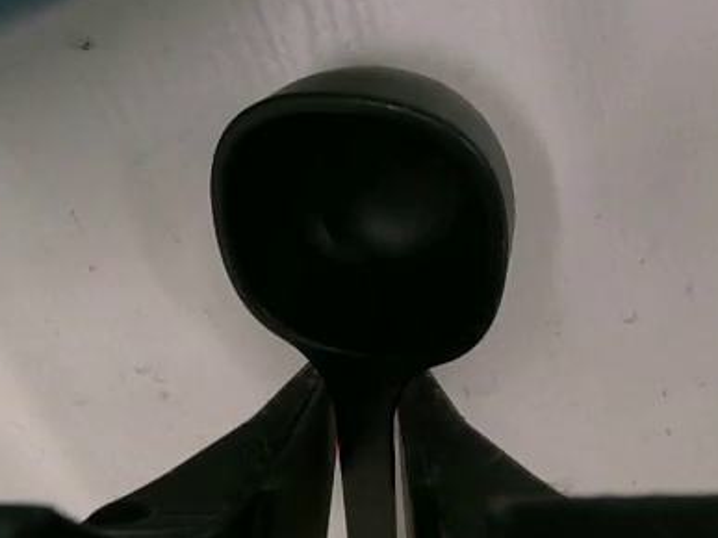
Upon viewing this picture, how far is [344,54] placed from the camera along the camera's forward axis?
123 mm

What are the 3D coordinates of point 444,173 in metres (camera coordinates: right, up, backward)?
(0.014, 0.015, -0.116)

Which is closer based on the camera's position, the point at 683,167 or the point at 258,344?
the point at 683,167

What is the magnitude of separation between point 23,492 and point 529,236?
138mm

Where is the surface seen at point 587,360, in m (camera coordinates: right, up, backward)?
(0.046, -0.018, -0.142)

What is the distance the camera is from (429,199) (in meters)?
0.119

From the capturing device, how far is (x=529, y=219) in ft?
0.430

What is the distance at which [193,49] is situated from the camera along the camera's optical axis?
126 millimetres

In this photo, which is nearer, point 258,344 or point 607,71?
point 607,71

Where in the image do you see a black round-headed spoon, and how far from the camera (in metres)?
(362, 223), 0.124 metres

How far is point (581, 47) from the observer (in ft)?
0.384

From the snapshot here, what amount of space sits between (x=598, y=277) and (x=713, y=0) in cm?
5.0

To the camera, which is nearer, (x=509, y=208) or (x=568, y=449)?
(x=509, y=208)

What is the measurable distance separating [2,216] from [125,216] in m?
0.025

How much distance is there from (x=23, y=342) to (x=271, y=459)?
0.297 feet

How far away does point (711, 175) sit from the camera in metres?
0.123

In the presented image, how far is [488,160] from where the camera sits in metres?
0.109

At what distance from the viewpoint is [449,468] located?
0.287 ft
